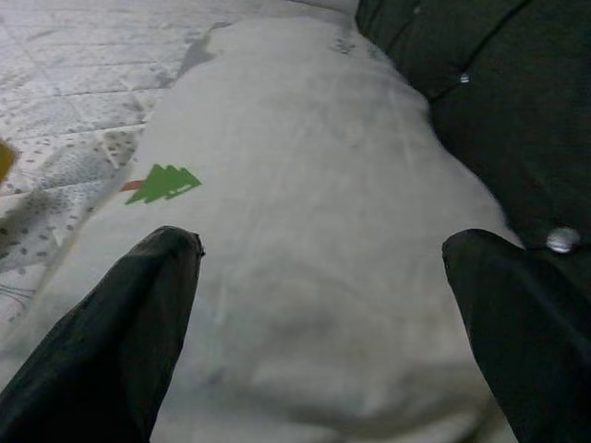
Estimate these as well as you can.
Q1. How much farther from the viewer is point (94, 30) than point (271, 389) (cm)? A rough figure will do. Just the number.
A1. 55

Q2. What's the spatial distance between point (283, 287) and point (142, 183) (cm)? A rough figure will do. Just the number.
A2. 13

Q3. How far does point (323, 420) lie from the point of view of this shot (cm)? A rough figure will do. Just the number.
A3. 21

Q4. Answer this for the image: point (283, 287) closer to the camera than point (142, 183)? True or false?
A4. True.

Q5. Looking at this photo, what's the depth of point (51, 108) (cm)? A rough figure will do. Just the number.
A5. 53

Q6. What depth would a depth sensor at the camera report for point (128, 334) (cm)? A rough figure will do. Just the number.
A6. 6

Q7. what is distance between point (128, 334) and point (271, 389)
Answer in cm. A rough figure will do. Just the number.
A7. 17

